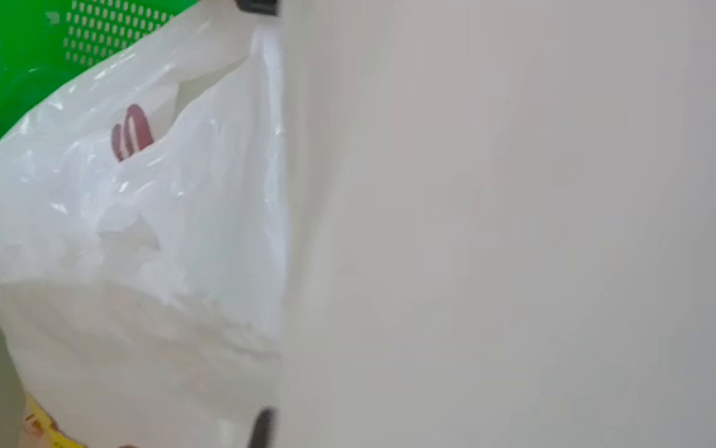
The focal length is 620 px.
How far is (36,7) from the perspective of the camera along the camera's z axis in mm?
514

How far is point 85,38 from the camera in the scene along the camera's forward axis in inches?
21.40

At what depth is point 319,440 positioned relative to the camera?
0.308ft

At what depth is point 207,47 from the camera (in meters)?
0.187

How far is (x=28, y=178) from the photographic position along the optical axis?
0.173m
